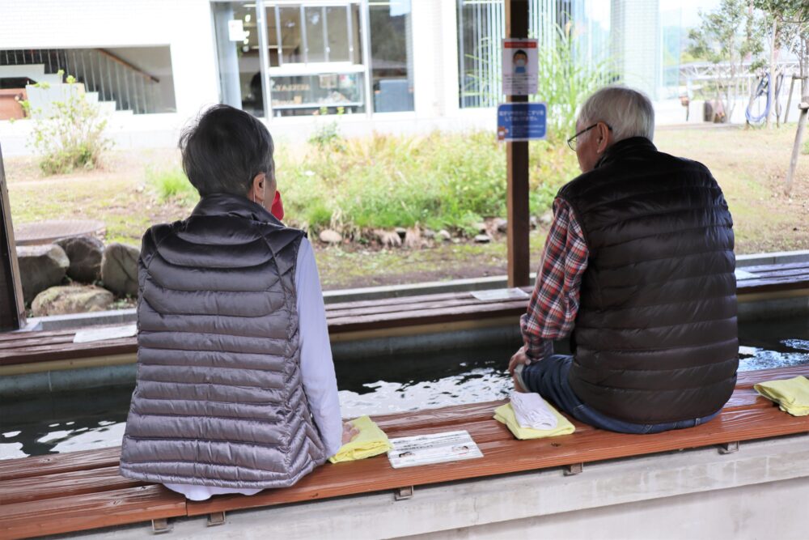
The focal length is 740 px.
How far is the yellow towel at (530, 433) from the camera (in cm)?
210.9
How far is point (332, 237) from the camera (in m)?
7.395
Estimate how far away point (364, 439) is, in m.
2.049
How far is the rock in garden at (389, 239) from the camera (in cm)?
743.4
